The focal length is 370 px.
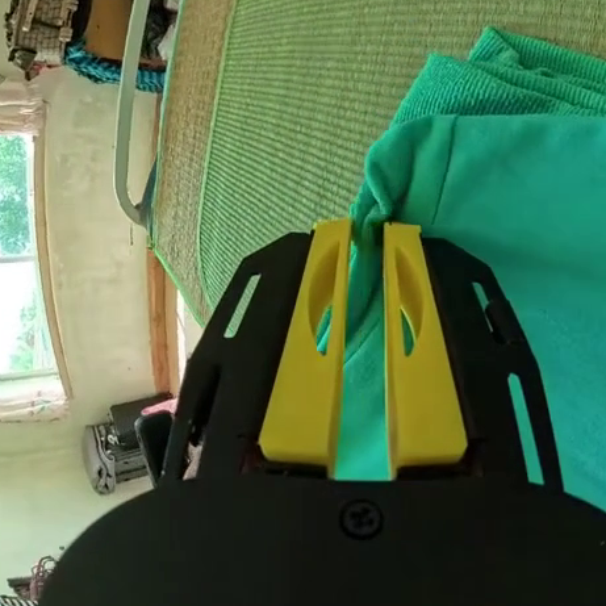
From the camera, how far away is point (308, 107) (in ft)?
1.00

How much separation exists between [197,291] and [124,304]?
2.99 m

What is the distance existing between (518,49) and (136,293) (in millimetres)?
3502

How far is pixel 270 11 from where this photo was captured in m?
0.33

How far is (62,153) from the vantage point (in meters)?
2.34

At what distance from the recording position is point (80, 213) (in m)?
2.65

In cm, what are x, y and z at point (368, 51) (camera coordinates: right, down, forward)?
(4.4, -18.5, 23.1)

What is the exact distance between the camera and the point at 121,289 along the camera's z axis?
10.327 feet

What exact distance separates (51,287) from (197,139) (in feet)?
9.82

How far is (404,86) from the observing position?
21.1 cm

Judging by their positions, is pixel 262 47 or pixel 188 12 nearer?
pixel 262 47

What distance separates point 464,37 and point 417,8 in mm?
50

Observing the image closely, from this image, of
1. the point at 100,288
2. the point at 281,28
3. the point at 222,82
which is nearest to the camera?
the point at 281,28

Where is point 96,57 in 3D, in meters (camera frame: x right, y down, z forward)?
(-1.230, -1.285, 1.631)

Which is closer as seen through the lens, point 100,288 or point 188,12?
point 188,12

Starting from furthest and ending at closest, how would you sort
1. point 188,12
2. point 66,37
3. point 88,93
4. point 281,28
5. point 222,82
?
point 88,93
point 66,37
point 188,12
point 222,82
point 281,28

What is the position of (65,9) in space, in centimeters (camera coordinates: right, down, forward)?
(-129.0, -135.7, 128.8)

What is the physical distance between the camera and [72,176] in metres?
2.47

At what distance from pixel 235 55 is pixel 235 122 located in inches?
3.74

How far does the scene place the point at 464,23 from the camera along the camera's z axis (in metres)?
0.16

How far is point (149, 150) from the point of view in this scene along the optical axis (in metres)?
2.66

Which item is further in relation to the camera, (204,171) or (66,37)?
(66,37)

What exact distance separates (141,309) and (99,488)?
190.8 cm
